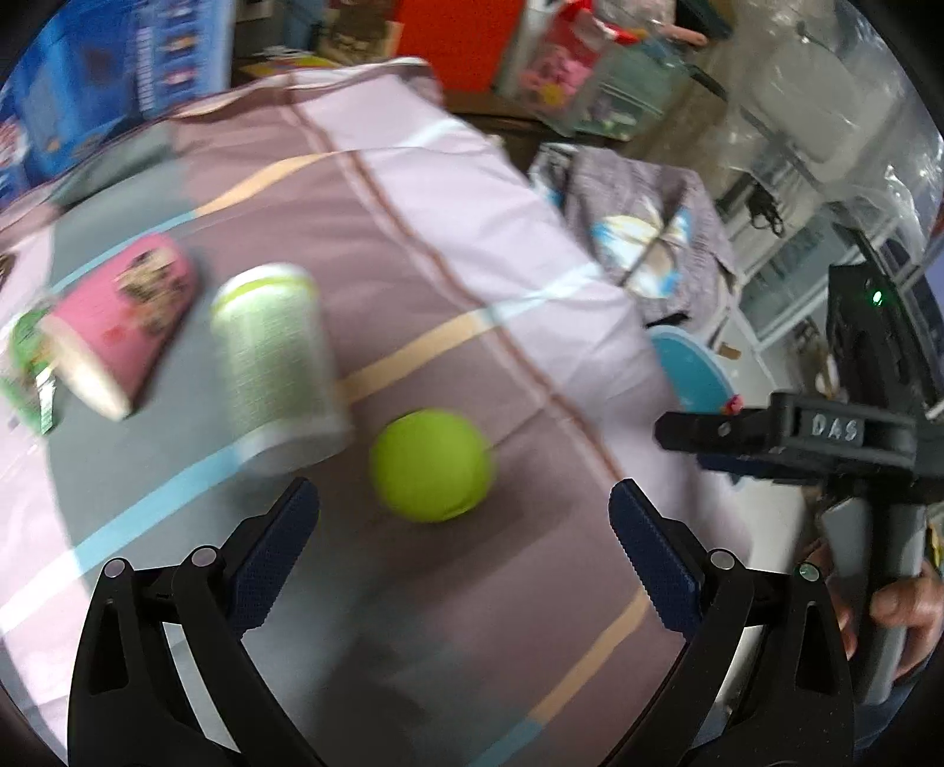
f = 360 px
(1) Could you tell me the width of the smooth lime-green plastic disc? I need it in centimeters. Number only.
Solution: 6.1
(2) distance camera the smooth lime-green plastic disc
I need it in centimeters. Number only.
Solution: 16.4
(3) Determine the distance from the white-and-green cylindrical paper-label cup at (275, 360) to the smooth lime-green plastic disc at (434, 466). I need it in centimeters. Number only.
Solution: 8.5
